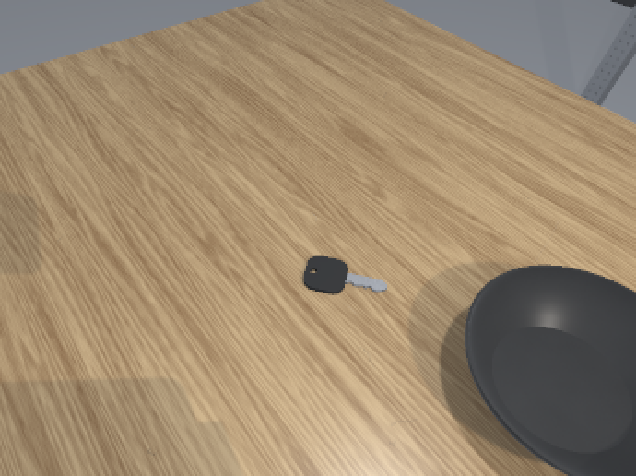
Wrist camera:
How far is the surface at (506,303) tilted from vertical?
around 42 deg
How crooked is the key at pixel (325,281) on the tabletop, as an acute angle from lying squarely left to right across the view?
around 12 deg
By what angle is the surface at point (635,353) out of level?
around 44 deg
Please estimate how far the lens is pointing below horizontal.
around 48 deg
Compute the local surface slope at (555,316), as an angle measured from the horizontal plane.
around 41 deg
